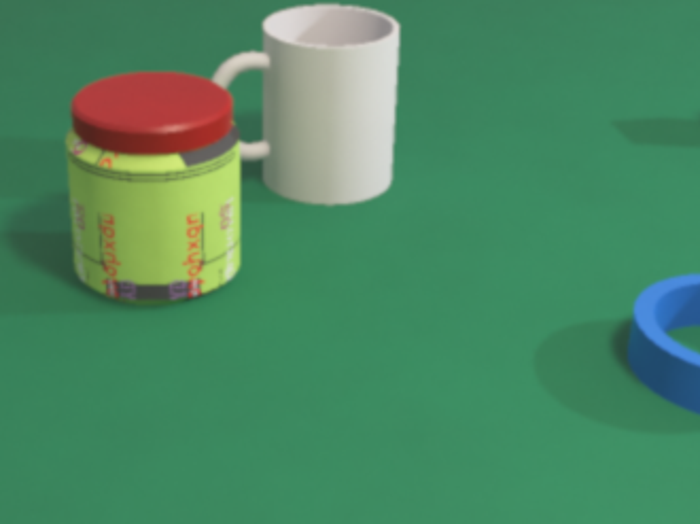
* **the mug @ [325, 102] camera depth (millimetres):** 745
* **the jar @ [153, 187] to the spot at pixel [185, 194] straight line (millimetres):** 16
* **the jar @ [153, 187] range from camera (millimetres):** 627
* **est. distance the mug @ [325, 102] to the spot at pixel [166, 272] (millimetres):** 155
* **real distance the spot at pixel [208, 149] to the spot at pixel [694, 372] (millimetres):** 246
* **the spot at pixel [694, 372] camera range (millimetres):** 591
